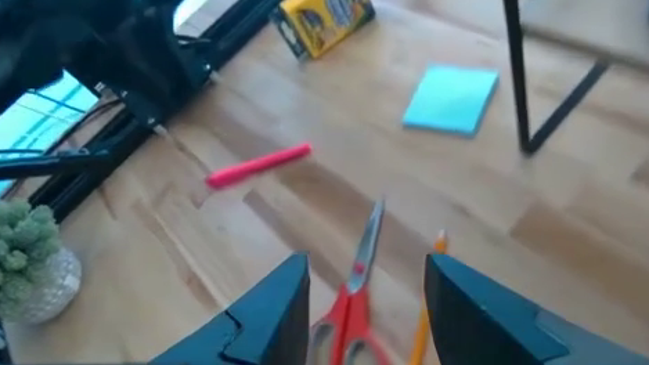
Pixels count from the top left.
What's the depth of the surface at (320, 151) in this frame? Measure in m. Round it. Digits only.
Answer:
0.50
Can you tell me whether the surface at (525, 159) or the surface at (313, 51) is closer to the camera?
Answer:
surface at (525, 159)
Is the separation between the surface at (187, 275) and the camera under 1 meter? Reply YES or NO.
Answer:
YES
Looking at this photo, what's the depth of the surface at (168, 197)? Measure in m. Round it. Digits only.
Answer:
0.56
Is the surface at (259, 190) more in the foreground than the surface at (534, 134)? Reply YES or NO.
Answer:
NO
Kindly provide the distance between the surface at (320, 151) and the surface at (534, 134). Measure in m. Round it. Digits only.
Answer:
0.22
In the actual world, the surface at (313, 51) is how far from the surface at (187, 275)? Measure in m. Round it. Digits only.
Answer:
0.32
